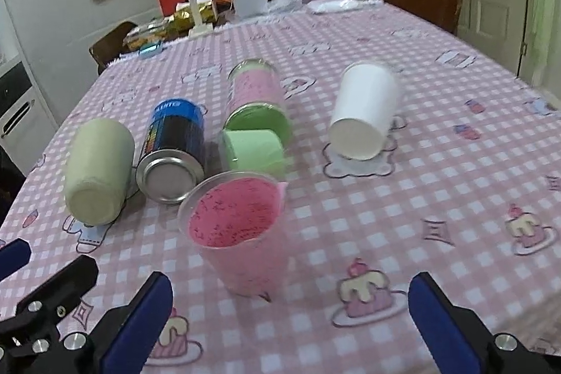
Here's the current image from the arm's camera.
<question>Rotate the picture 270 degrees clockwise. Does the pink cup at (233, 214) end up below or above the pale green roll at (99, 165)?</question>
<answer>above</answer>
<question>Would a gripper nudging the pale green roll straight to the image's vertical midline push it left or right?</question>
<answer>right</answer>
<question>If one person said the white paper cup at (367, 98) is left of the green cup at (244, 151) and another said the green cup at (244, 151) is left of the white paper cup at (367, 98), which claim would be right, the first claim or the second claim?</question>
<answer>the second claim</answer>
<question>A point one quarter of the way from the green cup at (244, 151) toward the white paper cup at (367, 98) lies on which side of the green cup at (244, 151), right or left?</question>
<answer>right</answer>
